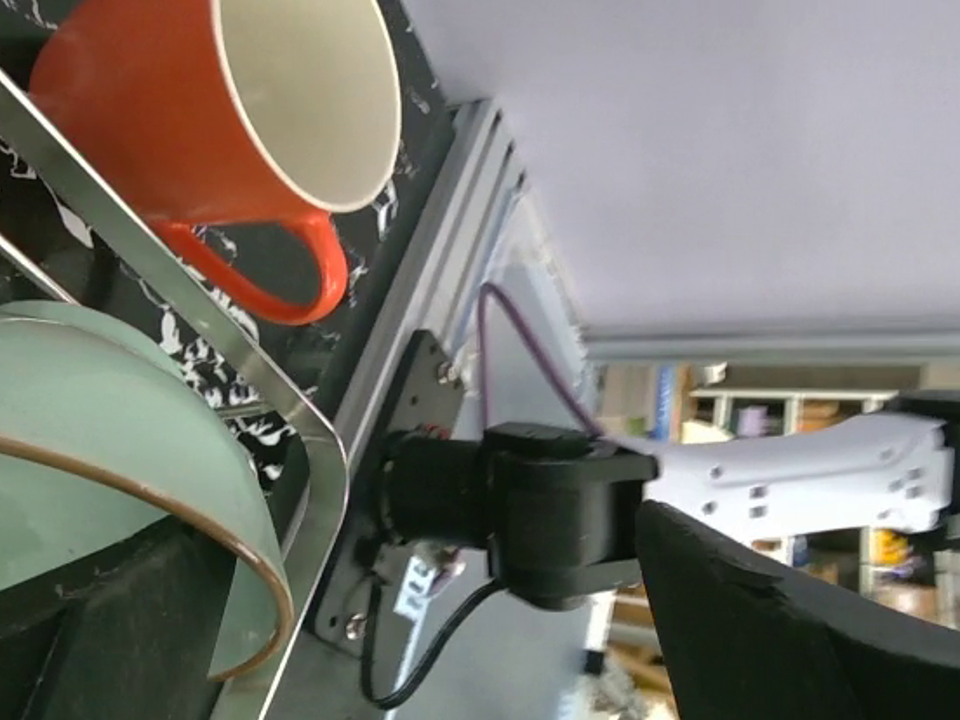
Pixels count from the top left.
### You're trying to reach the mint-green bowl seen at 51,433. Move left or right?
Left.

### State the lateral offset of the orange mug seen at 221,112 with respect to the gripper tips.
Left: 5.7 cm.

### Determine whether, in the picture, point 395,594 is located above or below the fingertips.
Below.

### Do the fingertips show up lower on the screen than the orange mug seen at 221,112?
Yes.

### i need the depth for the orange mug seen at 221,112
Roughly 17.3 cm.

